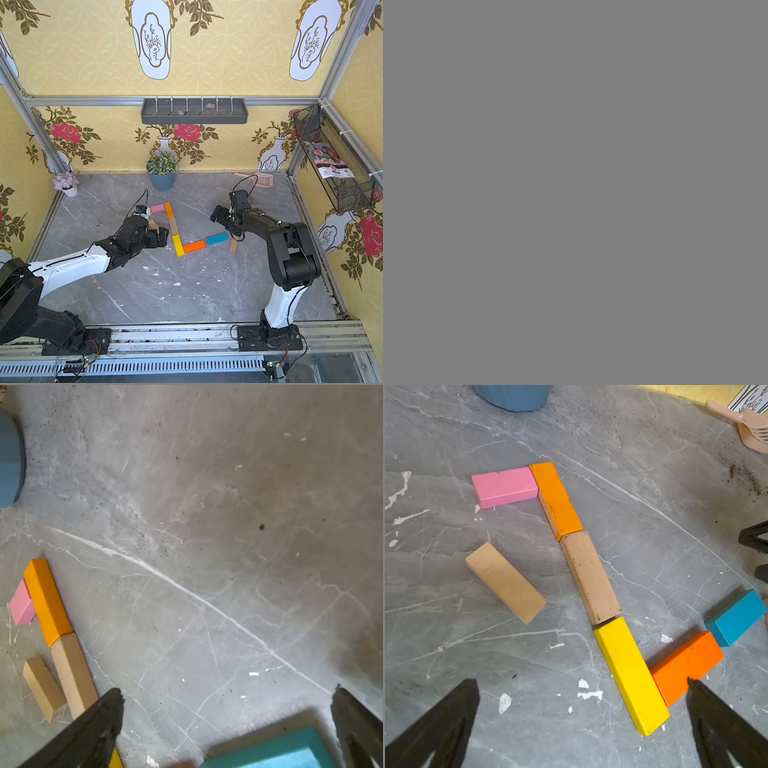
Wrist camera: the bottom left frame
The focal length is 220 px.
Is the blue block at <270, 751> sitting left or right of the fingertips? Right
